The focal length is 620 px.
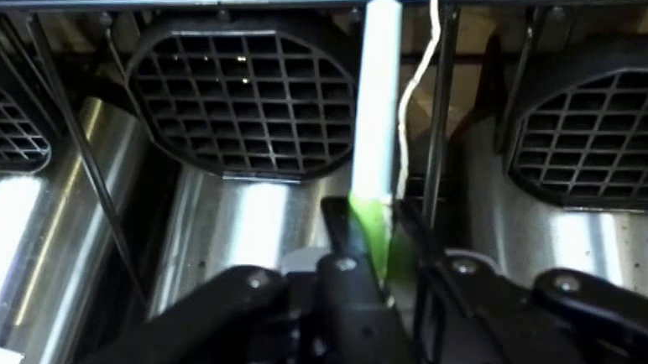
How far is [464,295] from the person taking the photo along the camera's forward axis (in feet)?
0.396

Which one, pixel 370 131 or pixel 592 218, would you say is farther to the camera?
pixel 592 218

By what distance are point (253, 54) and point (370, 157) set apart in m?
0.093

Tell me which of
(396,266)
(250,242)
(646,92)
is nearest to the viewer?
(396,266)

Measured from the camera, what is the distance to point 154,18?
237 mm

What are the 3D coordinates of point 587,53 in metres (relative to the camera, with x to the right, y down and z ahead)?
(0.099, -0.049, 0.245)

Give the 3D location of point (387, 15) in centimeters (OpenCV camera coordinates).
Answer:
(1.7, -4.4, 16.6)

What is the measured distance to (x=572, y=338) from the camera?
0.388 ft

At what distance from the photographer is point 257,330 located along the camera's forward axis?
0.113 metres

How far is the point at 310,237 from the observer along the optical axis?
315mm

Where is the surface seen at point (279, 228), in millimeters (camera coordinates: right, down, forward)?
(-23, 24, 315)

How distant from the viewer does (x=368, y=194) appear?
170mm

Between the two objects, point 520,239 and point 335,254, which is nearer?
point 335,254

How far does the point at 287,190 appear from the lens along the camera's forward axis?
32.1 cm

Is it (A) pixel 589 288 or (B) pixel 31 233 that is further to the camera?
(B) pixel 31 233

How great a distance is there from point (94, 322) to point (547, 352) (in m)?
0.311

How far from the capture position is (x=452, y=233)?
37.1 centimetres

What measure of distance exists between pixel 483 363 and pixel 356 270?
3.1 cm

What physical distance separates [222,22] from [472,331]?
16.0cm

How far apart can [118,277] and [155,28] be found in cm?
19.1

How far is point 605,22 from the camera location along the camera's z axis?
0.248 meters

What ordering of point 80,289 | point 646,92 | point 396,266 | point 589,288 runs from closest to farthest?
point 589,288 → point 396,266 → point 646,92 → point 80,289

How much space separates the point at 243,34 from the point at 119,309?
220 millimetres
